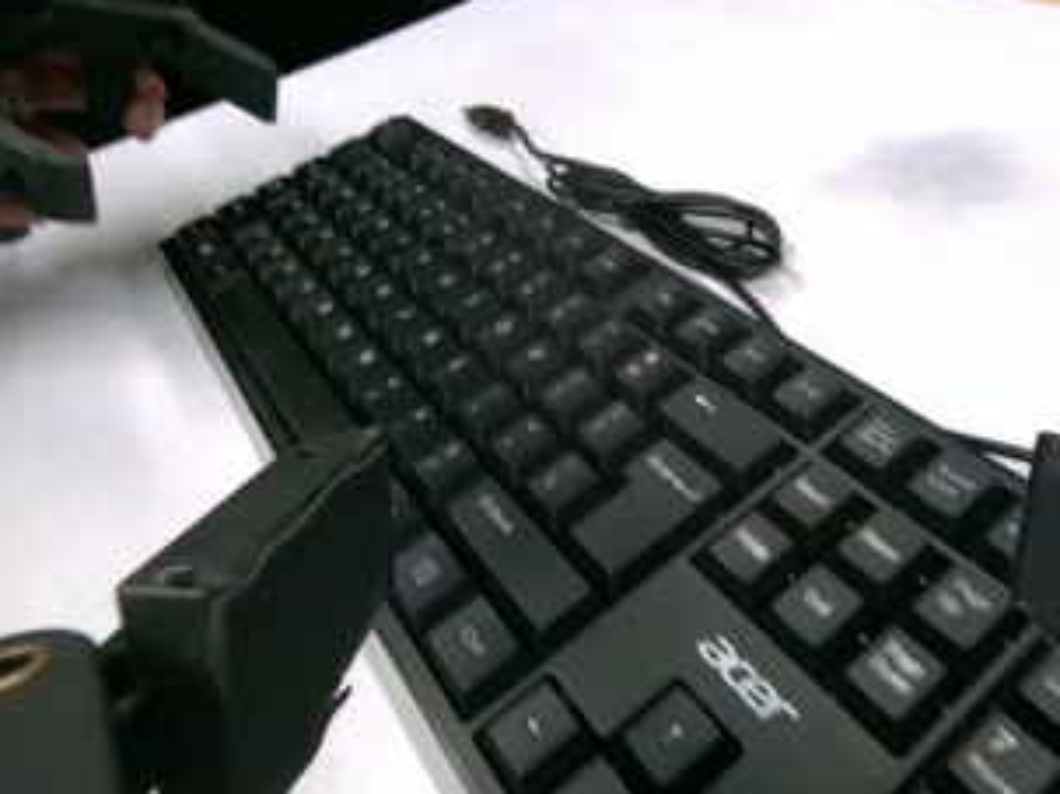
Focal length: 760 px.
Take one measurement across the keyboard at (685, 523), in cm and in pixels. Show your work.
Physical size ≈ 12.8 cm
Edges: (408, 681), (898, 403)
Size in pixels = √((898 - 408)² + (681 - 403)²) = 563 px
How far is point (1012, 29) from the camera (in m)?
0.362
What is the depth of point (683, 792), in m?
0.135
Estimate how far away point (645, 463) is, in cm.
18.3
